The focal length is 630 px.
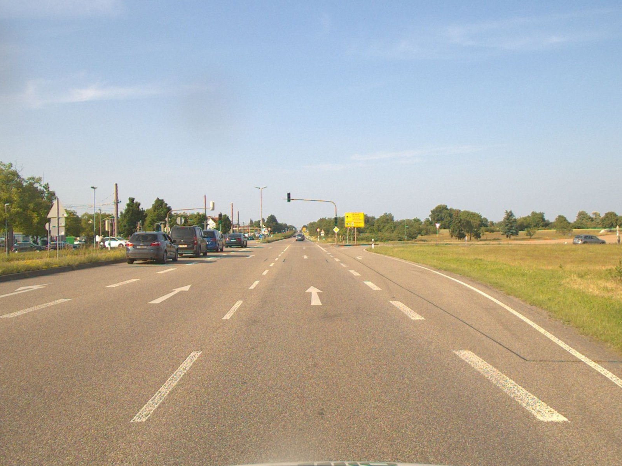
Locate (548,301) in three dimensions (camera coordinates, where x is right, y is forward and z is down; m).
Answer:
(5.20, 13.73, 1.43)

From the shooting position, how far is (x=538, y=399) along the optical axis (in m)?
5.79

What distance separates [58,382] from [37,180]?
62.3m

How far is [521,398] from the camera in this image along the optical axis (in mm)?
5762

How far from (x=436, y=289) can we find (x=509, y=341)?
794cm

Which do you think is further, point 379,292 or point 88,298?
point 379,292

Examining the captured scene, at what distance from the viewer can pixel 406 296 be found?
15.1 metres

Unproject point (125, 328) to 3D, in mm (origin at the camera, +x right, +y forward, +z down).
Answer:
(-2899, 9835, 1423)

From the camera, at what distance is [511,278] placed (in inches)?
785

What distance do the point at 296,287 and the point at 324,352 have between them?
31.3 ft

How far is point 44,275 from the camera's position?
69.5 feet

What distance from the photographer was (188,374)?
6.71 meters

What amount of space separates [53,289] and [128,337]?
319 inches

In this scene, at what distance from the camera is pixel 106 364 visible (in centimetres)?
716

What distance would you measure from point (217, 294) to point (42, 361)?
26.4 feet

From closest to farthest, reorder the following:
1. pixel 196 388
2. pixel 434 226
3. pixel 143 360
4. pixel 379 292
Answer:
pixel 196 388, pixel 143 360, pixel 379 292, pixel 434 226

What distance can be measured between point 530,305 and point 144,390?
990cm

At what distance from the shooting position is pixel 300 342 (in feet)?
28.2

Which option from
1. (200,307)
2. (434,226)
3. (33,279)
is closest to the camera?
(200,307)

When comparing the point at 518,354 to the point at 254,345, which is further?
the point at 254,345

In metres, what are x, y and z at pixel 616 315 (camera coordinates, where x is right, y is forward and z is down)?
(5.39, 11.06, 1.40)

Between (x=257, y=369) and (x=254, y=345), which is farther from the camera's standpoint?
(x=254, y=345)

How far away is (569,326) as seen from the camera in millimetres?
10698
